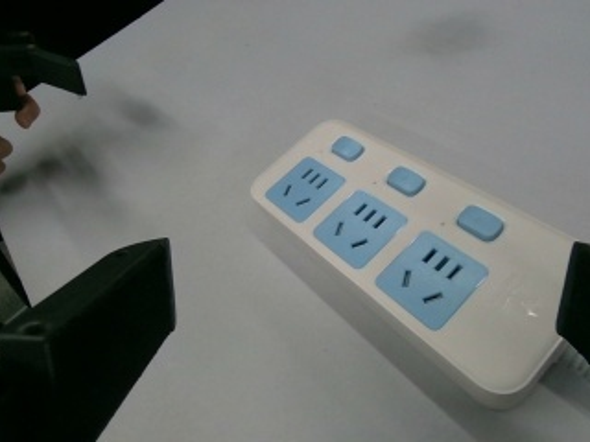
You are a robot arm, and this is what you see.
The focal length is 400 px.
(1) open gripper how much for the power strip? Roughly is fine. Say it as you would aloud.
Solution: seven centimetres
